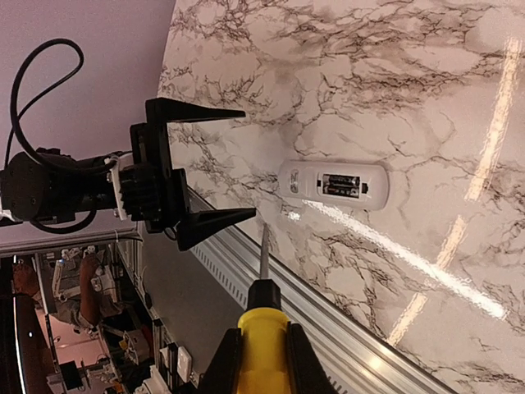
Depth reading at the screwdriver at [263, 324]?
I'd say 87 mm.
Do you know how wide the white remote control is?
I'd say 44 mm.
